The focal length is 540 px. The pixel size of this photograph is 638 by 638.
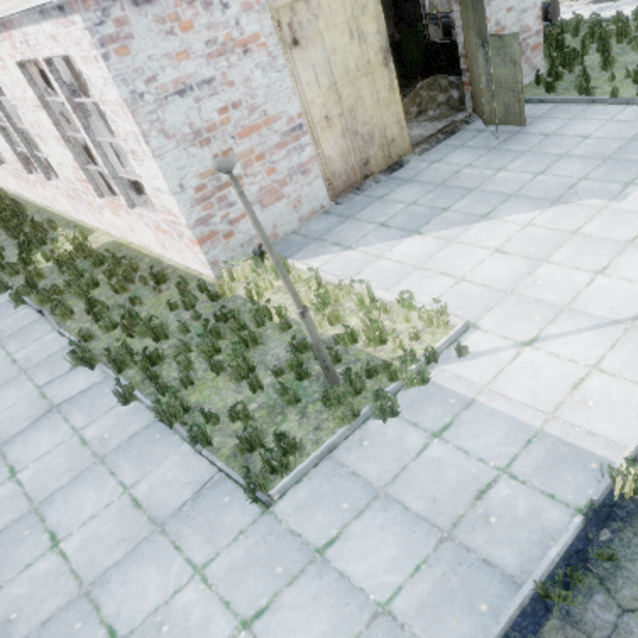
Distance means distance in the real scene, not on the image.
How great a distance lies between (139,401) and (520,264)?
22.0 feet

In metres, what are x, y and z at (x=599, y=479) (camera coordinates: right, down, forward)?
(2.98, 1.70, 5.22)

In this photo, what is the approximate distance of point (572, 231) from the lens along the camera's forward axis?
368 inches

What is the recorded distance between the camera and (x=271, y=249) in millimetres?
7037

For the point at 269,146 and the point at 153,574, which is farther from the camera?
the point at 269,146

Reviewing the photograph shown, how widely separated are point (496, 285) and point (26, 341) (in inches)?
384

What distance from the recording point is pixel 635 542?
450 centimetres

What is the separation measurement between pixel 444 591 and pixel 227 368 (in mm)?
5046

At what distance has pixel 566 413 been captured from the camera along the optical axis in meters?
6.09

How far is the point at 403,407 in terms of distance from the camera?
23.3ft

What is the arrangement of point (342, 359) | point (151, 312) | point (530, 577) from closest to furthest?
1. point (530, 577)
2. point (342, 359)
3. point (151, 312)

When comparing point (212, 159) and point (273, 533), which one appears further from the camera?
point (212, 159)

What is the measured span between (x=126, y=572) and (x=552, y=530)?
4849 millimetres

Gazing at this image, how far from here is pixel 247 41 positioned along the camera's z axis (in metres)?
11.4

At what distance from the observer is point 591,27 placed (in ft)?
59.3

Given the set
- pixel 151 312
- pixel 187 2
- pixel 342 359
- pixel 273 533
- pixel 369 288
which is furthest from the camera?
pixel 151 312

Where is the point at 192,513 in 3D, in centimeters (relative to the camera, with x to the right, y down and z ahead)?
(-155, 245, 680)

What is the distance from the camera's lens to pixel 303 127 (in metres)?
12.6

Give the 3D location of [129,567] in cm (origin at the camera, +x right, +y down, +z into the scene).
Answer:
(-219, 294, 642)

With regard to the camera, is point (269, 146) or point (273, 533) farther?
point (269, 146)

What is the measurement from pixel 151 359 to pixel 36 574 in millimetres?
3918

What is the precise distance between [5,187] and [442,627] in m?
25.8

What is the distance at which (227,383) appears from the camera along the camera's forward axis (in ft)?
29.1
